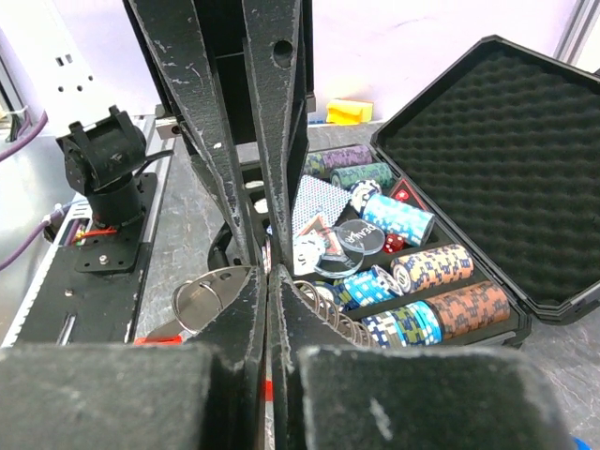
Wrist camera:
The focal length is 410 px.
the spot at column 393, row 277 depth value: 40.9 cm.
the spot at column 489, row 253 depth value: 42.7 cm.
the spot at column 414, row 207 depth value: 47.0 cm.
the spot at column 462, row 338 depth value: 34.8 cm.
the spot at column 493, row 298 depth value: 36.2 cm.
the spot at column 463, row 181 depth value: 48.8 cm.
